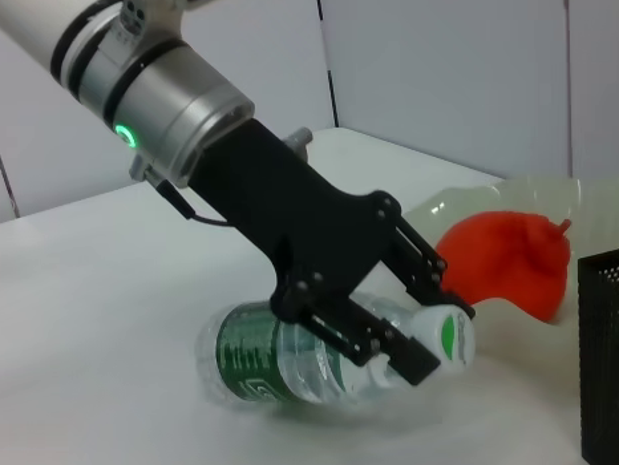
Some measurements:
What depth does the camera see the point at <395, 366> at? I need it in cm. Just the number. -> 35.5
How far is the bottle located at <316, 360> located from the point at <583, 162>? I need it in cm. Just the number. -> 37.7
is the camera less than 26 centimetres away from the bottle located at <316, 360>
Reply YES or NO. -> NO.
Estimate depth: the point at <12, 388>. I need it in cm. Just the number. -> 56.2
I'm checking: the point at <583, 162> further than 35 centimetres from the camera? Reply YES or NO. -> YES.
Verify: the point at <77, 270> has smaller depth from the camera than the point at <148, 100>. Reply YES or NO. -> NO.
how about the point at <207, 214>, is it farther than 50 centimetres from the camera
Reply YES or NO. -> YES.
